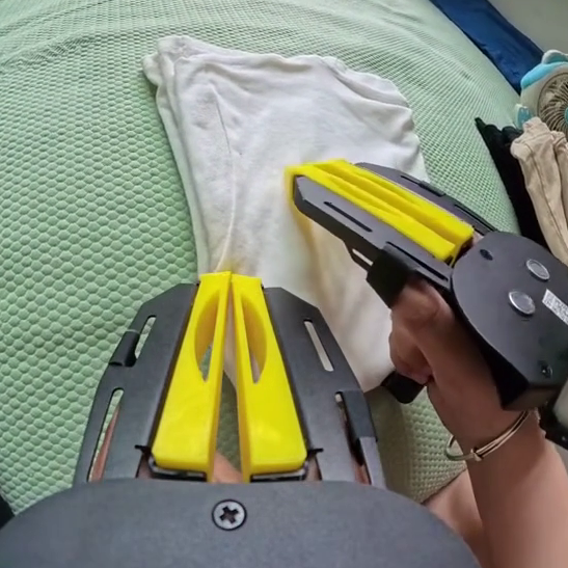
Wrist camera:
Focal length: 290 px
Between the spot at (84, 184) and the spot at (167, 476), the object deeper in the scene is the spot at (84, 184).
Relative to the camera, the spot at (0, 281) sits at a depth of 12.4 centimetres.
The depth of the spot at (420, 525) is 4.6 centimetres.
